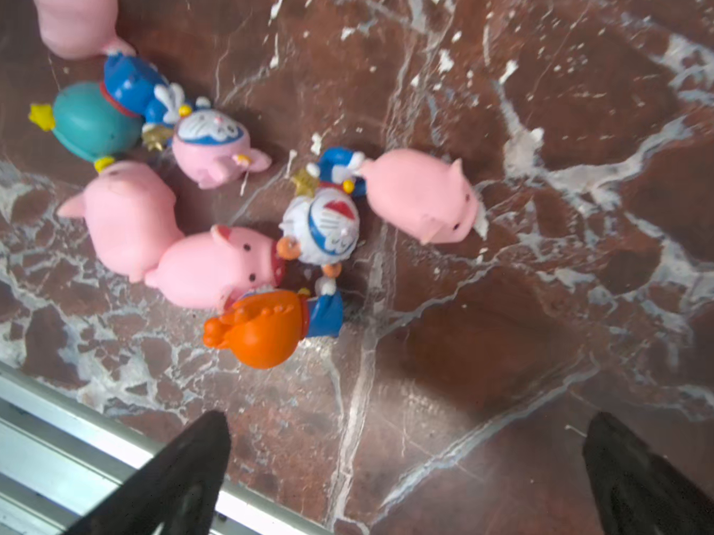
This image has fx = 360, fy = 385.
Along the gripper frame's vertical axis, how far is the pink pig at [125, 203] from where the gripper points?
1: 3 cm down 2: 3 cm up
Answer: 2
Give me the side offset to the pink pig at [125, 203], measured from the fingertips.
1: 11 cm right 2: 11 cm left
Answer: 2
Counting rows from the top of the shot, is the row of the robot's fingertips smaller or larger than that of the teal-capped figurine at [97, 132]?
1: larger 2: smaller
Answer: 1
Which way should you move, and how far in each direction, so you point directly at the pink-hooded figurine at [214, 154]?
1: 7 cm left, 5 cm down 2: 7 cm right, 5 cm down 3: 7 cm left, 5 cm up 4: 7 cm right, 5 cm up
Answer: 3
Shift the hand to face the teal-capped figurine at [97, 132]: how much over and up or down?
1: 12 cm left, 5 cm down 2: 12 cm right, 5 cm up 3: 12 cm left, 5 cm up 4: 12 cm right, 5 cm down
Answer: 3
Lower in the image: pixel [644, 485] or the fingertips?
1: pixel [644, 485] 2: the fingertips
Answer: 1
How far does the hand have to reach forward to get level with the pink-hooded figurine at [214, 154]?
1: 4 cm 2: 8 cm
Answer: 2
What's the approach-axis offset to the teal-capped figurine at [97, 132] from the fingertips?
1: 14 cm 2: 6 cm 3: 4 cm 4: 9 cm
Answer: 4
